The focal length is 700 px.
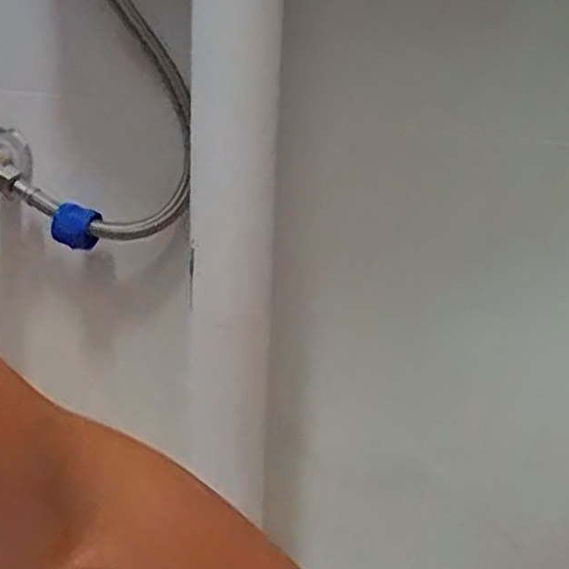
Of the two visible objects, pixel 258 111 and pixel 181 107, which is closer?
pixel 258 111

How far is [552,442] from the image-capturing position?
0.473m

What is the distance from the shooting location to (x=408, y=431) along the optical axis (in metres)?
0.523

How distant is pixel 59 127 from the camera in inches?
19.65

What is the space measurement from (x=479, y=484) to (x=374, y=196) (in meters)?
0.204

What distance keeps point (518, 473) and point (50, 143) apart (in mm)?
397

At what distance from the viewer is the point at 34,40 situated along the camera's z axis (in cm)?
48.1

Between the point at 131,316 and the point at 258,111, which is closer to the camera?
the point at 258,111

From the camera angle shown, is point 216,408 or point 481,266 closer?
point 481,266

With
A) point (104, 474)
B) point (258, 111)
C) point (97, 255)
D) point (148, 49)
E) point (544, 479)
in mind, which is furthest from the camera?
point (97, 255)

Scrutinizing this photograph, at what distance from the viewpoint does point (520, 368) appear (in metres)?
0.487

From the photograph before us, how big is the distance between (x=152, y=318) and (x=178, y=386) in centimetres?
5.4

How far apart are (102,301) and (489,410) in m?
0.288

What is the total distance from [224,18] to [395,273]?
230 millimetres

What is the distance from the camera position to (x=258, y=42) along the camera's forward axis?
14.31 inches

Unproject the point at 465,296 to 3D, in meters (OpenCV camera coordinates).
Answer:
(0.122, 0.007, 0.492)

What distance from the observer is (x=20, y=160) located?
0.511 meters

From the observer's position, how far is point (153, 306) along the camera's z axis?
516 mm

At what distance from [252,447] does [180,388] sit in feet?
0.220

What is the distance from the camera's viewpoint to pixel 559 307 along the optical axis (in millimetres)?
450

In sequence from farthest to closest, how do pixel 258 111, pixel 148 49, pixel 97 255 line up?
pixel 97 255, pixel 148 49, pixel 258 111

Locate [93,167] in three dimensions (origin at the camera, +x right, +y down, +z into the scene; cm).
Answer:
(-14.1, -8.6, 50.4)

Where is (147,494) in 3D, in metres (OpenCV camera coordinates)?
(-0.054, 0.083, 0.282)
